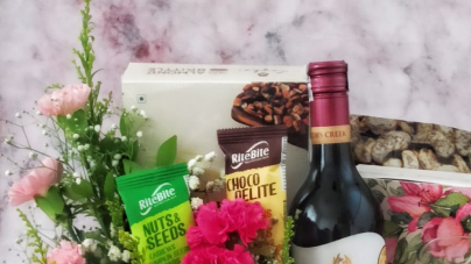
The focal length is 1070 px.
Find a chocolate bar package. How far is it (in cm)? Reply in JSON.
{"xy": [219, 107], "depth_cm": 90.8}
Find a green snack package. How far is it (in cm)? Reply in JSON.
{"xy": [159, 212], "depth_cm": 83.9}
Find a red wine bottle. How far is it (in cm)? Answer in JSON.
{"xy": [337, 209], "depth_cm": 87.8}
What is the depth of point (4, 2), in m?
1.020
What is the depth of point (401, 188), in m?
0.933
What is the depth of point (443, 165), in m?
0.965
